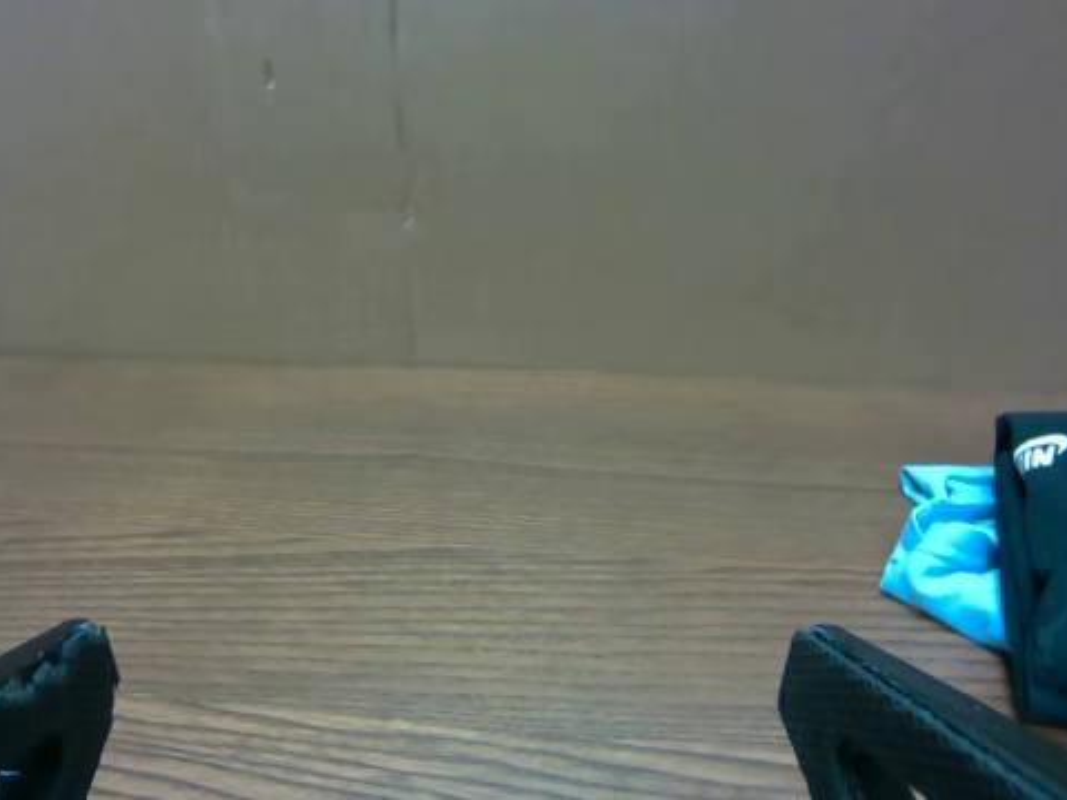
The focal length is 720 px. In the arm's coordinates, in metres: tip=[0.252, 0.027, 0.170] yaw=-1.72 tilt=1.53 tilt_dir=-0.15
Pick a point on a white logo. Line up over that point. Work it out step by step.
White logo: pixel (1039, 452)
Where the gripper would land: below the picture
Gap right in the picture ≈ 0.288 m
Gap up in the picture ≈ 0.234 m
Picture right, in the arm's axes = (cos(yaw), sin(yaw)) = (cos(-1.72), sin(-1.72)) = (-0.149, -0.989)
Picture up, in the arm's axes = (-sin(yaw), cos(yaw)) = (0.989, -0.149)
Move = gap right × picture right + gap up × picture up = 0.288 × (-0.149, -0.989) + 0.234 × (0.989, -0.149) = (0.189, -0.320) m
Target = tip + move = (0.252, 0.027) + (0.189, -0.320) = (0.441, -0.293) m
Length of the move = √(0.189² + (-0.320)²) = 0.372 m
Already lined up (within 0.02 m)? 0.372 ≥ 0.02, so no
